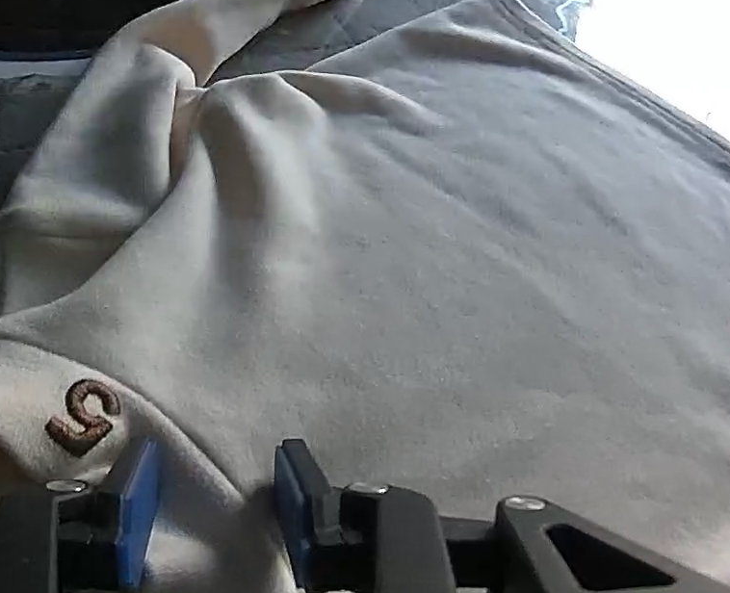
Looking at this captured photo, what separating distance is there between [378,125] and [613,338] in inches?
5.15

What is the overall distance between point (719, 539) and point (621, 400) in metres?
0.052

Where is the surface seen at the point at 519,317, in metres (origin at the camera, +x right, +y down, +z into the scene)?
(0.049, 0.007, 0.221)

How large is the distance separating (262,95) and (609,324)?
15.8cm

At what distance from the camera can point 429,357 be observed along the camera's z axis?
0.670ft

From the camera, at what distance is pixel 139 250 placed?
0.204 metres

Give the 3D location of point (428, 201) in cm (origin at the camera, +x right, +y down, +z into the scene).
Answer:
(2.3, -3.4, 25.6)

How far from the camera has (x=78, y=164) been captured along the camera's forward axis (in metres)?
0.231

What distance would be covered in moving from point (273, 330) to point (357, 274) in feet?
0.116

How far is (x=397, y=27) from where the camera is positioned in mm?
337

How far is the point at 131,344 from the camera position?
18.2 centimetres

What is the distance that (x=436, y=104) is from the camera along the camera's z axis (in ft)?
1.005

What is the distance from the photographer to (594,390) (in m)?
0.205

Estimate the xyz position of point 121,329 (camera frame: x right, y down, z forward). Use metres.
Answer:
(-0.065, 0.009, 0.184)

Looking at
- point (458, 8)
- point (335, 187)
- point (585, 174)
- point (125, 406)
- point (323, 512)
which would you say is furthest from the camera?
point (458, 8)

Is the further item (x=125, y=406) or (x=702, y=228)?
(x=702, y=228)

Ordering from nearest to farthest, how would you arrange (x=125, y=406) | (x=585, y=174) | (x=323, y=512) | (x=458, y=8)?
(x=323, y=512) → (x=125, y=406) → (x=585, y=174) → (x=458, y=8)

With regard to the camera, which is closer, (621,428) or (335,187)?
(621,428)

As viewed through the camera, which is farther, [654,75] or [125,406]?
[654,75]

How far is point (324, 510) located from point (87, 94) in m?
0.217

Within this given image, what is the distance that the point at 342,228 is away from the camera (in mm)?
236

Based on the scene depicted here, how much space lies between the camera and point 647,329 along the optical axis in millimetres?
226

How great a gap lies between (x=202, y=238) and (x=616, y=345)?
5.37 inches
